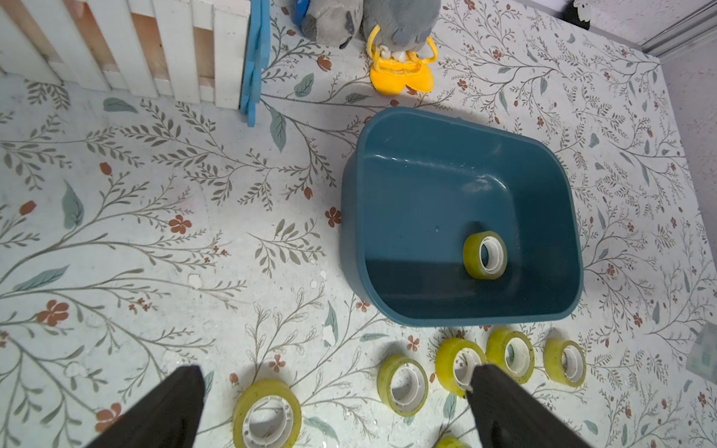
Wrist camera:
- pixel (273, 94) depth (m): 0.283
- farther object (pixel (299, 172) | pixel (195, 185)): pixel (299, 172)
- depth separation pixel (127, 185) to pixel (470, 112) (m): 0.166
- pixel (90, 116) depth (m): 0.218
